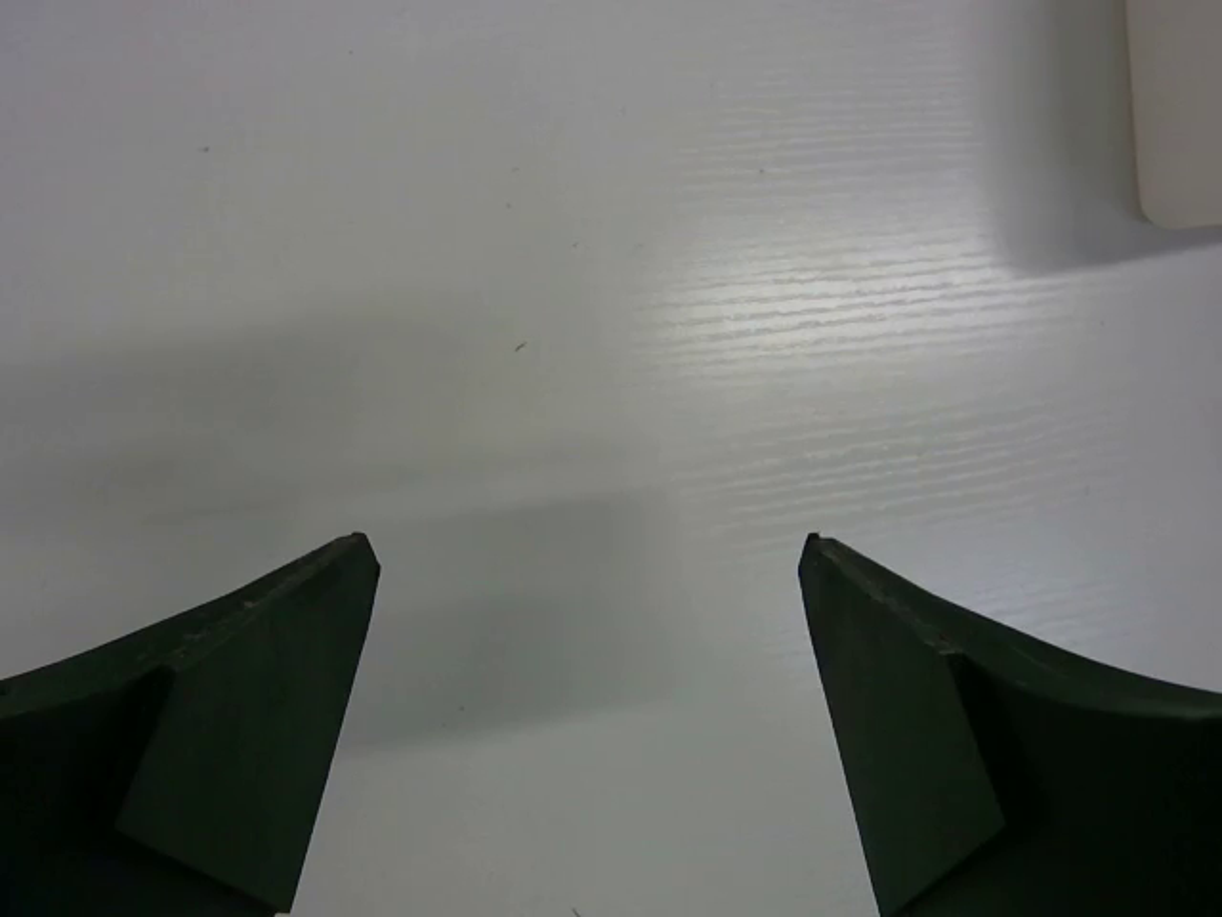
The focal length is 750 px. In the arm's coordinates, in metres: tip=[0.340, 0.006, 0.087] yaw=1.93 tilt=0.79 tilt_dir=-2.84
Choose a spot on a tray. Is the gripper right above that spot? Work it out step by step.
Tray: pixel (1175, 115)
Spot straight below the gripper: (578, 499)
Gap right in the image ≈ 0.166 m
Gap up in the image ≈ 0.107 m
Image right, in the arm's axes = (cos(yaw), sin(yaw)) = (cos(1.93), sin(1.93)) = (-0.352, 0.936)
Image up, in the arm's axes = (-sin(yaw), cos(yaw)) = (-0.936, -0.352)
Move = gap right · image right + gap up · image up = 0.166 · (-0.352, 0.936) + 0.107 · (-0.936, -0.352) = (-0.159, 0.118) m
Target = tip + move = (0.340, 0.006) + (-0.159, 0.118) = (0.181, 0.124) m
Length of the move = √((-0.159)² + 0.118²) = 0.198 m
Lined up (within 0.02 m)? 0.198 ≥ 0.02, so no
